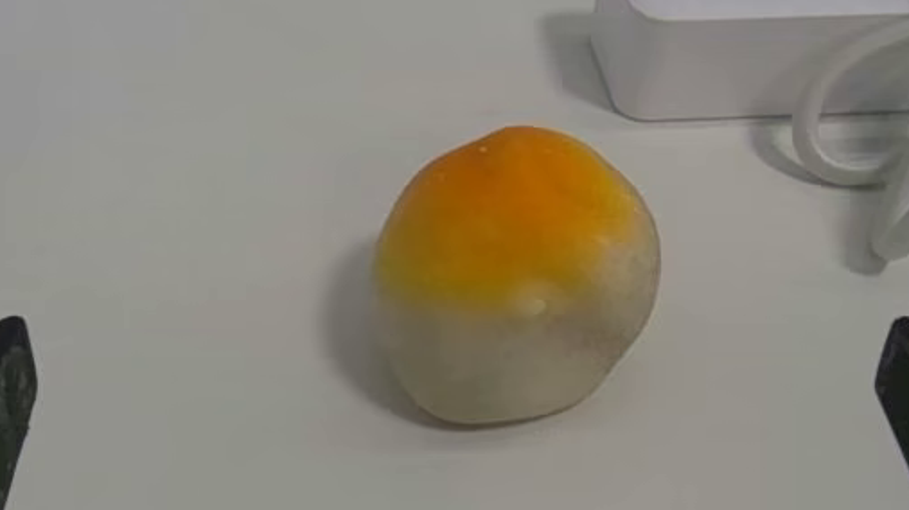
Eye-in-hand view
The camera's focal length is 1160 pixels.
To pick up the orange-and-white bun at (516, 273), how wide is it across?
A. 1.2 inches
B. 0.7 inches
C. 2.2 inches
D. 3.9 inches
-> C
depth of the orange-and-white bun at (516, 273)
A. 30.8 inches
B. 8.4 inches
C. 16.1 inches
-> B
